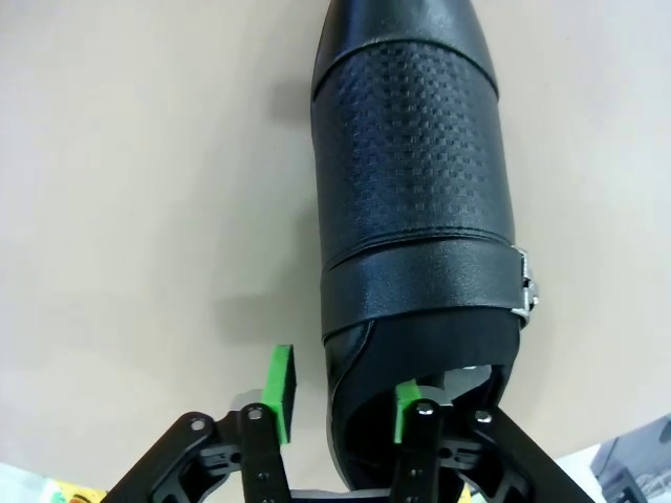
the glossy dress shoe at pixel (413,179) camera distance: 11.5 cm.
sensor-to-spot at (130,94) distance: 15.8 cm.
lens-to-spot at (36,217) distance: 17.1 cm.
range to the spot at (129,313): 19.5 cm.
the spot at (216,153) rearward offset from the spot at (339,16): 3.9 cm.
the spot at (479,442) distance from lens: 8.9 cm.
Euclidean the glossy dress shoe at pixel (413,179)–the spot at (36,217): 20.4 cm.
